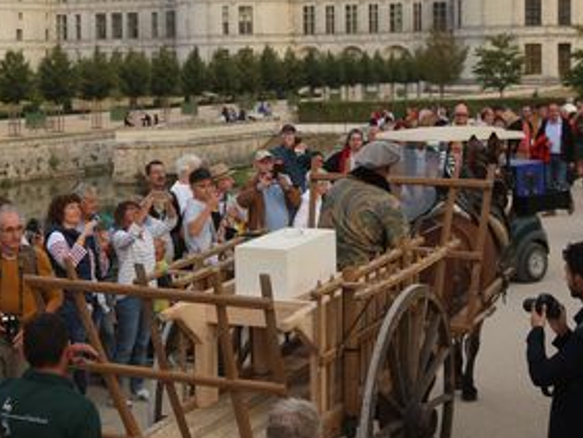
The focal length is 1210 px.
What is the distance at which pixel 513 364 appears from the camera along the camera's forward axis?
29.5ft

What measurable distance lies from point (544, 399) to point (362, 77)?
2146 inches

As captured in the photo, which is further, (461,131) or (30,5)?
(30,5)

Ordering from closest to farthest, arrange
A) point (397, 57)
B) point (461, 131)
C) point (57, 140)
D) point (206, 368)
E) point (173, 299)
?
1. point (173, 299)
2. point (206, 368)
3. point (461, 131)
4. point (57, 140)
5. point (397, 57)

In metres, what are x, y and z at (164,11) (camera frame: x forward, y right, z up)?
(74.40, -7.88, 12.91)

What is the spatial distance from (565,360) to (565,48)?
62249mm

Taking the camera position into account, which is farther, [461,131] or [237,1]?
[237,1]

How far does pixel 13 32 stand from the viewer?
74.3m

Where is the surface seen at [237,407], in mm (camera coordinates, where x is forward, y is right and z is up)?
(4557, -203, -706)

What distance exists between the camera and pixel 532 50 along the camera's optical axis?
64720mm

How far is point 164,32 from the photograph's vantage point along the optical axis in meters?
74.3

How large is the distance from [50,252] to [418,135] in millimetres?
4016

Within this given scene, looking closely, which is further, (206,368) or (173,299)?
(206,368)

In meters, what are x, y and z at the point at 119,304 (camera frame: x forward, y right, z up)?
(7.92, -1.13, -0.56)

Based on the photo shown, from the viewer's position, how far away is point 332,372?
5.17 metres

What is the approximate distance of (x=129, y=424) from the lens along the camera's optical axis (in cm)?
483

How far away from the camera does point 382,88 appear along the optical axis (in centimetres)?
6480

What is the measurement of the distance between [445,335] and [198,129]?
115 ft

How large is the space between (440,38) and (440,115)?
46.9 m

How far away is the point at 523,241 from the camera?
39.2 feet

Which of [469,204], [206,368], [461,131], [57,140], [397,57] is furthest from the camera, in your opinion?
[397,57]

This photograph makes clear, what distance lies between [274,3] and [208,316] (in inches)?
2610

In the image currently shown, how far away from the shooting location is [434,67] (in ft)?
198
